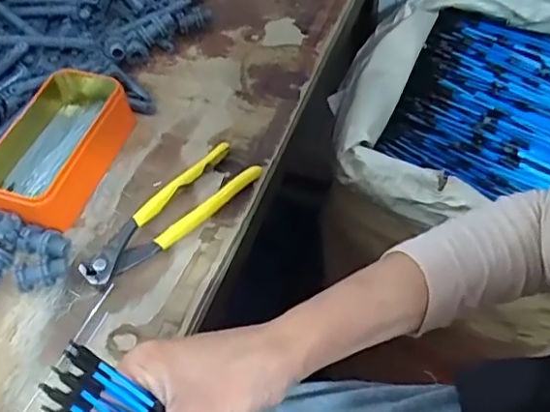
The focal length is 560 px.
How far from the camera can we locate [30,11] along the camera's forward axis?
22.01 inches

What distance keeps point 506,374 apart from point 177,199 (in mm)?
335

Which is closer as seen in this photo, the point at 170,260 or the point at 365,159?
the point at 170,260

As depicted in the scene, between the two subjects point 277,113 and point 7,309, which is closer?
point 7,309

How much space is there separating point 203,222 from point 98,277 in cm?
9.2

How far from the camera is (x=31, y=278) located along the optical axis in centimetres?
42.5

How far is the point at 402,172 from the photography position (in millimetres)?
536

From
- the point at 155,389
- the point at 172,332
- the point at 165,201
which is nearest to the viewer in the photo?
the point at 155,389

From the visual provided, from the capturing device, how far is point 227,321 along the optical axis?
75.6cm

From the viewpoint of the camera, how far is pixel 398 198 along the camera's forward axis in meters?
0.548

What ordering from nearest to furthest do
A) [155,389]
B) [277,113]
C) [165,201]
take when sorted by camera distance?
[155,389] < [165,201] < [277,113]

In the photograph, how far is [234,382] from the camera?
0.954ft

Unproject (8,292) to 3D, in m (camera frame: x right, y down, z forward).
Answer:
(-0.209, 0.068, 0.436)

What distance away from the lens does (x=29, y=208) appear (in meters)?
0.437

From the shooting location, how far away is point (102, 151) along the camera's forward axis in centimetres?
48.7

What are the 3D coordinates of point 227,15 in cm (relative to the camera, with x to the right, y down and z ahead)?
(-5.5, -21.7, 64.0)

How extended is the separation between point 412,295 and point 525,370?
23.4 cm

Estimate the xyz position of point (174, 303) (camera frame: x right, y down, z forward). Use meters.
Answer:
(-0.075, 0.073, 0.421)

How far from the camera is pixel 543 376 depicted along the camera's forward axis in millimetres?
498

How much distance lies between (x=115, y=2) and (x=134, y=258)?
0.313 m

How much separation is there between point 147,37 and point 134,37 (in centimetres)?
1.4

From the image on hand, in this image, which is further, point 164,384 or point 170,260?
point 170,260

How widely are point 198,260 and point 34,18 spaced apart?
0.323 metres
